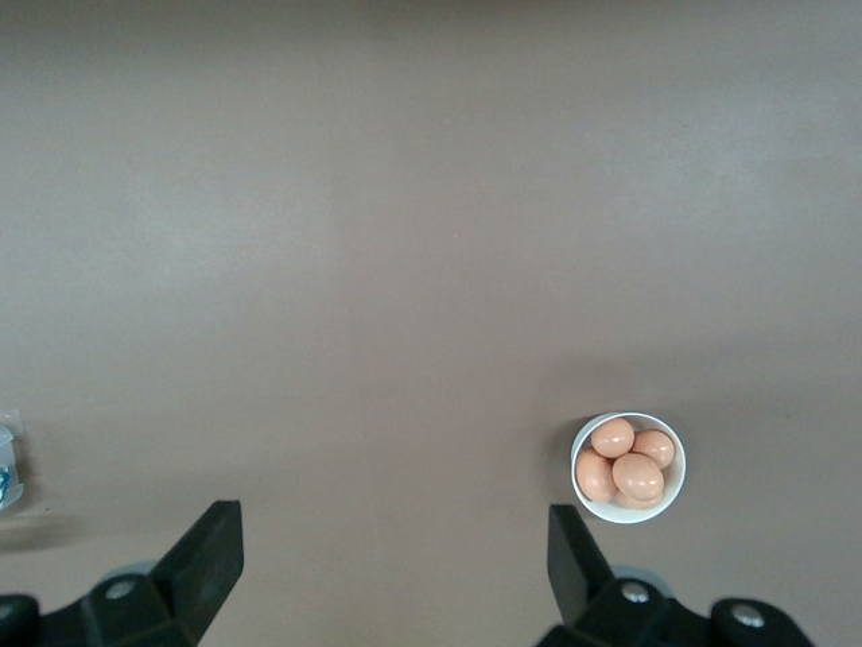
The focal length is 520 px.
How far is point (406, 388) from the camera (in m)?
0.57
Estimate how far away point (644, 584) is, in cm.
10.6
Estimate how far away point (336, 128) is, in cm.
54.1
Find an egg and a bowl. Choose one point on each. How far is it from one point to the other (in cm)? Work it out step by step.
Egg: at (594, 475), depth ≈ 53.4 cm
Bowl: at (609, 511), depth ≈ 53.9 cm
Difference across the image ≈ 4.3 cm
Depth difference = 53.9 − 53.4 = 0.5 cm
Straight-line distance = √(difference across the image² + depth difference²) = √(4.3² + 0.5²) = 4.3 cm
